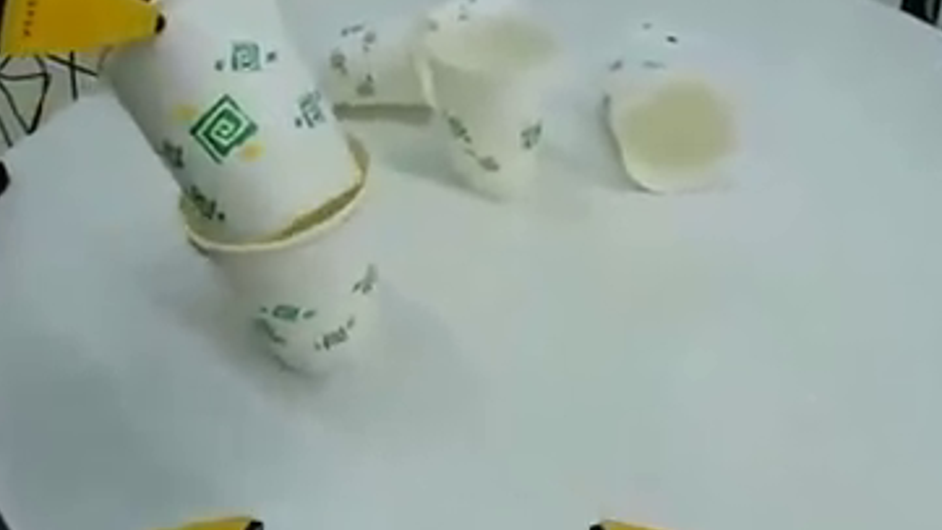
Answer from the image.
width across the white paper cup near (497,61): 6 centimeters
